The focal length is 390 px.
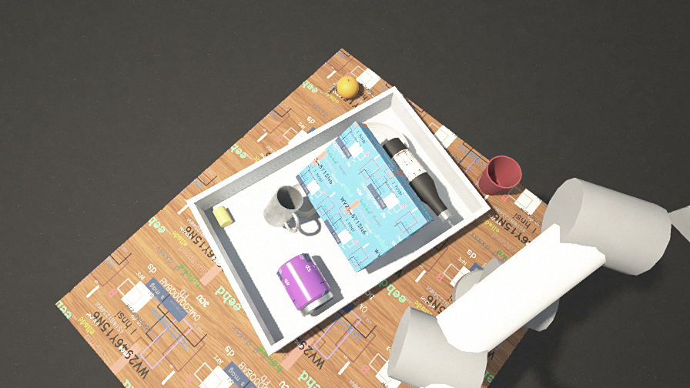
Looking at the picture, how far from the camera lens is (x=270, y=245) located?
957 millimetres

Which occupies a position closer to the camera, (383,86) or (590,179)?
(383,86)

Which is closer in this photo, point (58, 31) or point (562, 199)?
point (562, 199)

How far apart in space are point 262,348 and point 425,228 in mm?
481

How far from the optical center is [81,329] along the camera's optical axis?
2.916ft

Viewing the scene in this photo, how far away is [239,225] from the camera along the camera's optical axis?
0.97m

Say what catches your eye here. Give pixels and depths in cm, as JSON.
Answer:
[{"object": "mug", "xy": [280, 213], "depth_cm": 86.7}, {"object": "cup", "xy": [500, 175], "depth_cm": 100.8}, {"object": "box", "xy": [363, 197], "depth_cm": 85.3}, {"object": "cylinder", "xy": [222, 216], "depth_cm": 94.7}]

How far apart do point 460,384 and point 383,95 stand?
72.0 cm

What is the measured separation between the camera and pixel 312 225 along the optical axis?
3.199 feet

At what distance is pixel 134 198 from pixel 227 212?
92.4 cm

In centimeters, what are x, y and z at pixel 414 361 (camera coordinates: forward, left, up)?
(52.2, -9.4, -22.6)

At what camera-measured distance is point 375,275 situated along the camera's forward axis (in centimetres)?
93.8

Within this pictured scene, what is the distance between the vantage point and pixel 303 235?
966 millimetres

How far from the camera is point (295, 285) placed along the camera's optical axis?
0.84 m

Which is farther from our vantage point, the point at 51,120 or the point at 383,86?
the point at 51,120

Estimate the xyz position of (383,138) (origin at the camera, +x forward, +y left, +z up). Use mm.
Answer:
(1034, -104, 147)

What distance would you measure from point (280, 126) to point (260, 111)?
81.4 cm

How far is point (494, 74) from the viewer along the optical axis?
6.276 feet
